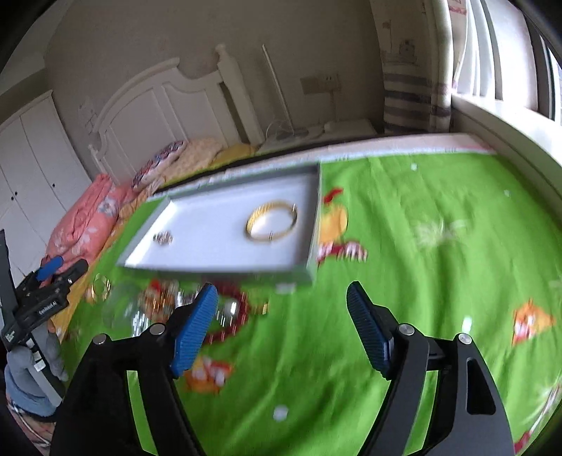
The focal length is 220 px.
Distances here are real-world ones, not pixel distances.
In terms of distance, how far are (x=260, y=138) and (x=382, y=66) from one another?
0.697 meters

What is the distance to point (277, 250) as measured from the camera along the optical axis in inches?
8.80

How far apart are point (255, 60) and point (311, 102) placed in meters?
0.350

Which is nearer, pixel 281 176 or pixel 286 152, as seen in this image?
pixel 281 176

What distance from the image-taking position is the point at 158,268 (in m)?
0.218

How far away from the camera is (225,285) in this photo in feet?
0.665

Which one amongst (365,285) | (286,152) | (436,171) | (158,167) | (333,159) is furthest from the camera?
(158,167)

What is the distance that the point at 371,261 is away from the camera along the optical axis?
0.595 ft

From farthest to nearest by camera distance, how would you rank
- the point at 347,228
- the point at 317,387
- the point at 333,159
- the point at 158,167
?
the point at 158,167, the point at 333,159, the point at 347,228, the point at 317,387

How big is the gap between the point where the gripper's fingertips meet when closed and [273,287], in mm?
66

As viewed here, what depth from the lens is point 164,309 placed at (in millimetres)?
191

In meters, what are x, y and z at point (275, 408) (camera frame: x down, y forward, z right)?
(0.123, 0.114, -0.005)

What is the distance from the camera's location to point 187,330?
0.073 meters

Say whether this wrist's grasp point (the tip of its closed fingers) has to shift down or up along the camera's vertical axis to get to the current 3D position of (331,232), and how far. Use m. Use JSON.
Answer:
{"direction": "up", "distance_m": 0.036}

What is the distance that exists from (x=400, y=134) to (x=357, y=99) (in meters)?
0.657

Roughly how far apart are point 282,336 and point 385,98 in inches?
31.24

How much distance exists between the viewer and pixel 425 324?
0.402 feet

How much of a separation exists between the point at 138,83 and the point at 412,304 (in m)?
1.520

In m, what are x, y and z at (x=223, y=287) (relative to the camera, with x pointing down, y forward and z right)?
(0.053, 0.201, -0.058)

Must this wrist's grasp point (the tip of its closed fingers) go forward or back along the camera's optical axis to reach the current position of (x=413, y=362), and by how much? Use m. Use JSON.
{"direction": "back", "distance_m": 0.078}

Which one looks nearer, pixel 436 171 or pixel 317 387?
pixel 317 387

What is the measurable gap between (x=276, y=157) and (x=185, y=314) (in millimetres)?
379

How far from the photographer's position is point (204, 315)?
91mm

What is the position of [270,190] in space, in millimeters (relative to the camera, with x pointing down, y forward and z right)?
(-61, 315, -18)

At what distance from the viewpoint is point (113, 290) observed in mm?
265

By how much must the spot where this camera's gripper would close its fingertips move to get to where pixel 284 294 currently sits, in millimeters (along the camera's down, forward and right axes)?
(19, 56, 0)

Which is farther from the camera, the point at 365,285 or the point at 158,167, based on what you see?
the point at 158,167
